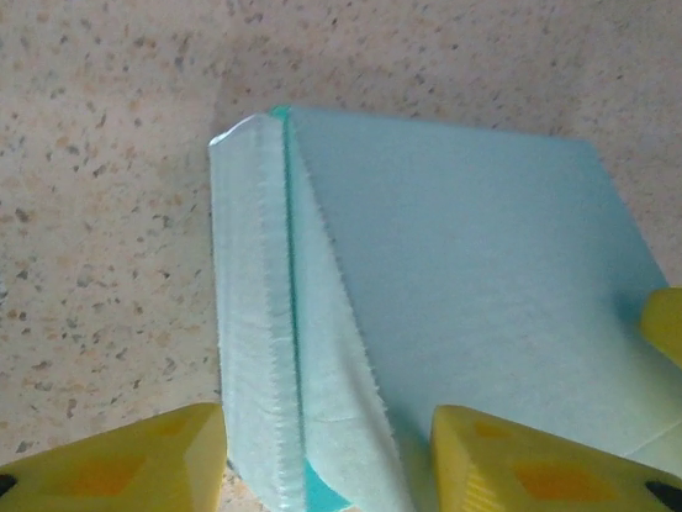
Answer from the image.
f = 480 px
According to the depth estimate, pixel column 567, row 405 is 13.3 centimetres from the camera.
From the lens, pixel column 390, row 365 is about 10.4 centimetres away.
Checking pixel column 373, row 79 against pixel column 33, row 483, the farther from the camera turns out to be pixel column 373, row 79.
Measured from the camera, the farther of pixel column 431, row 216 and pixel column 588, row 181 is pixel column 588, row 181.
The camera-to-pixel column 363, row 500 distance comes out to 10.2 centimetres.
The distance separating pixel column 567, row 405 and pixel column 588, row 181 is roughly 10.1 centimetres.
